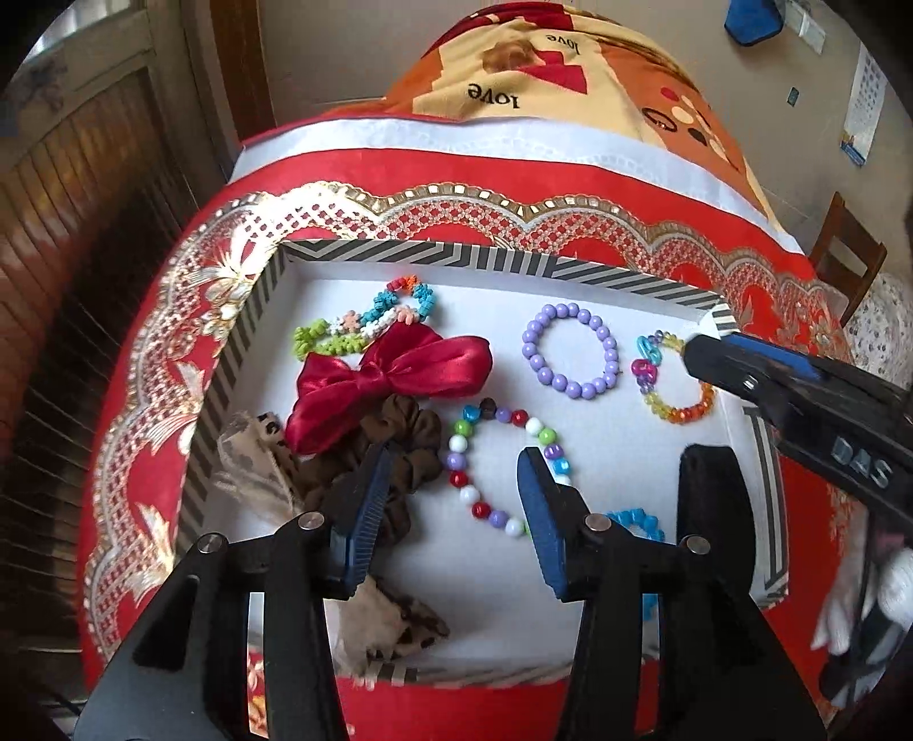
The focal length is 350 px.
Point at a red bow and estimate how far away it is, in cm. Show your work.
Location: (410, 361)
Opposite edges: (292, 411), (483, 339)
Span in the image = sqrt((483 - 292)**2 + (411 - 339)**2) = 204 px
Physical span ~ 10.0 cm
Depth = focal length * physical span / span in the image = 350 * 10.0 / 204 = 17.2 cm
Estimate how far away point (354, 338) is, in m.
0.200
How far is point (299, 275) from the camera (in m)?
0.220
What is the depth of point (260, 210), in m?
0.236
